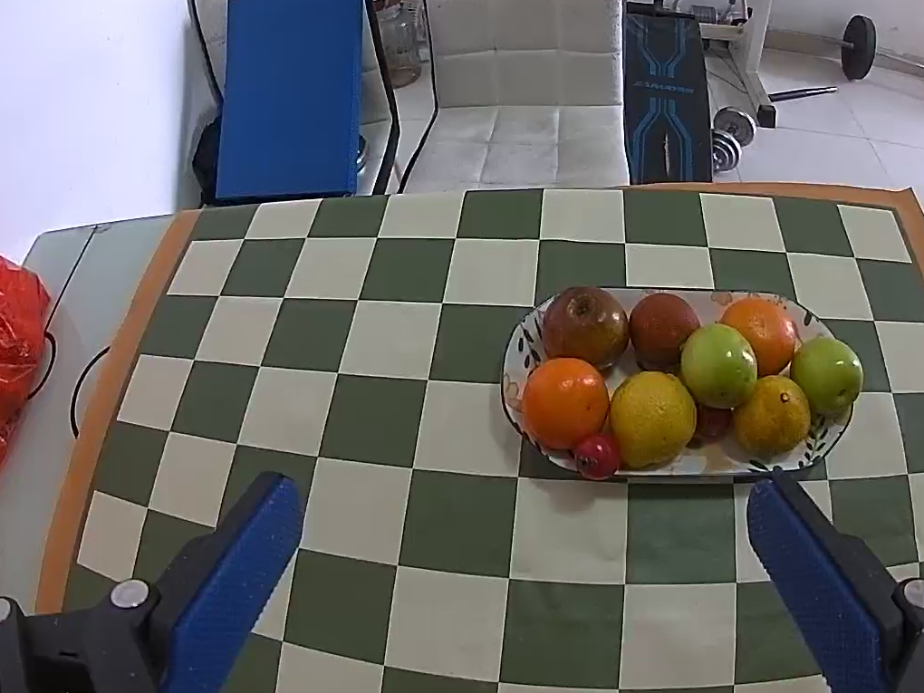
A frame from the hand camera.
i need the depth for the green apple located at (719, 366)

The depth is 13.5 inches.

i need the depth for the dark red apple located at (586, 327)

The depth is 15.0 inches.

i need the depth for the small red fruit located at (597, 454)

The depth is 13.4 inches.

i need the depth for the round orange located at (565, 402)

The depth is 14.0 inches.

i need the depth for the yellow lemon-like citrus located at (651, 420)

The depth is 13.5 inches.

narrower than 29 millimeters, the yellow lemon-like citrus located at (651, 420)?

No

